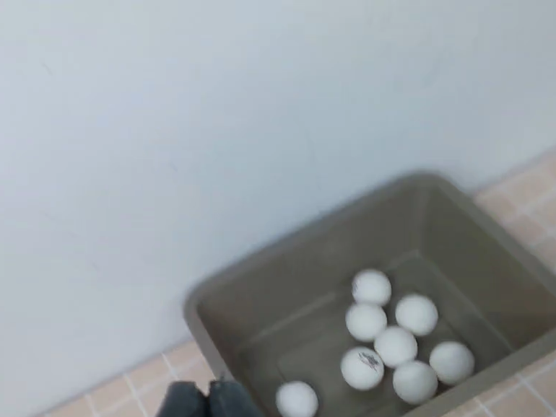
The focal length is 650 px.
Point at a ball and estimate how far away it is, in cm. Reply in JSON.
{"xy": [450, 356], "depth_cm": 61.2}
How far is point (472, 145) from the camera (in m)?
0.696
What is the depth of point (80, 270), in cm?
59.9
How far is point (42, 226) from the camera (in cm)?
54.1
